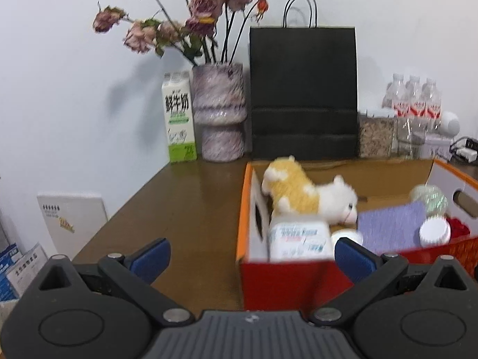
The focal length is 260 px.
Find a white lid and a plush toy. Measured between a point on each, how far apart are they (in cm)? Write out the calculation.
White lid: at (434, 232), depth ≈ 24.1 cm
Plush toy: at (290, 188), depth ≈ 31.9 cm
Difference across the image ≈ 17.2 cm
Depth difference = 31.9 − 24.1 = 7.8 cm
Total distance = √(difference across the image² + depth difference²) = √(17.2² + 7.8²) = 18.9 cm
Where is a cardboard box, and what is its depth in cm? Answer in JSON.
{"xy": [302, 285], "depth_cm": 18.2}
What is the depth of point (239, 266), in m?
0.178
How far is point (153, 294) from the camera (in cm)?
6.8
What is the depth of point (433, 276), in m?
0.070
